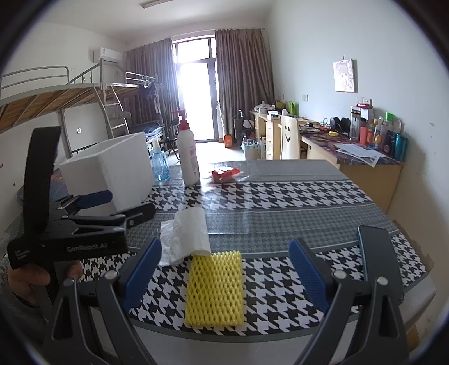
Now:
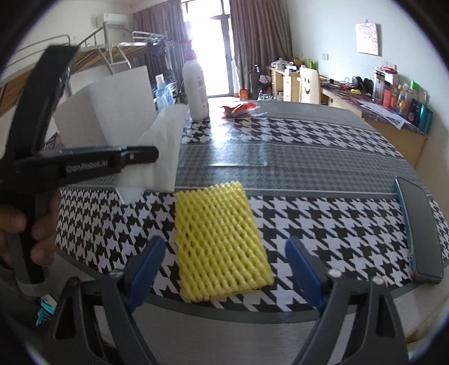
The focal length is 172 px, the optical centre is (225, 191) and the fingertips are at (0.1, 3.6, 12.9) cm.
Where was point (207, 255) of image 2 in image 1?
[205, 299]
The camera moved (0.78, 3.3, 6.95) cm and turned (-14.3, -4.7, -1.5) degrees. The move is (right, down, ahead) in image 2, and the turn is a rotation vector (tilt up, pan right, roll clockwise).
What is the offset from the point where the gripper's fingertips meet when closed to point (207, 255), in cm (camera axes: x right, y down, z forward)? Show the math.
Match in image 1: (205, 299)
Lens distortion: too large to triangulate
Estimated depth: about 12.6 cm
Right of the camera: about -1.4 cm
Down from the camera: about 4.9 cm
From the fingertips = (right, down, depth) - fingertips = (-1.4, 4.9, 12.6) - (0.1, 3.6, 12.9) = (-1.5, 1.3, -0.3) cm
Between the fingers? maybe
